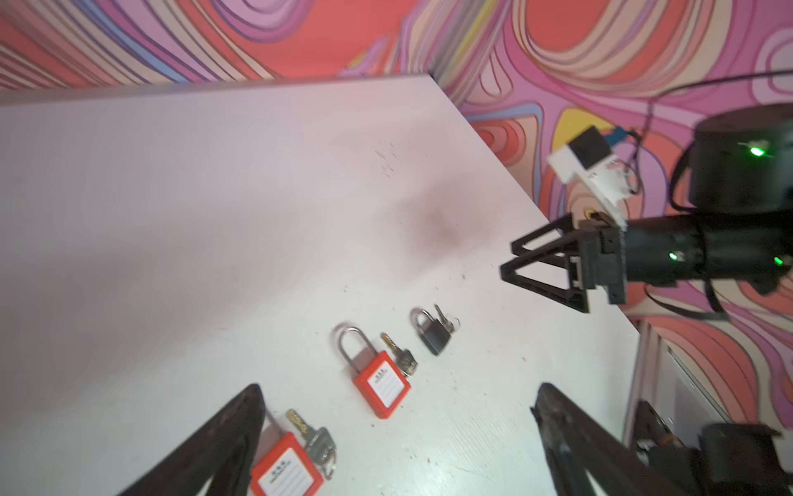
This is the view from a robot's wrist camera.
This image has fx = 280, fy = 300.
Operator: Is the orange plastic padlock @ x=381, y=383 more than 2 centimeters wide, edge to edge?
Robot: Yes
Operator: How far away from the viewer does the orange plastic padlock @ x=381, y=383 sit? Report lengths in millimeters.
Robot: About 272 millimeters from the camera.
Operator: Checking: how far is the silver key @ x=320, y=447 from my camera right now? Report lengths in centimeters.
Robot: That's 24.2 centimeters.
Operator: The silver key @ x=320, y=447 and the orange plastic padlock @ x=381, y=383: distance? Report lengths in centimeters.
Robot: Roughly 7.1 centimeters in a straight line.
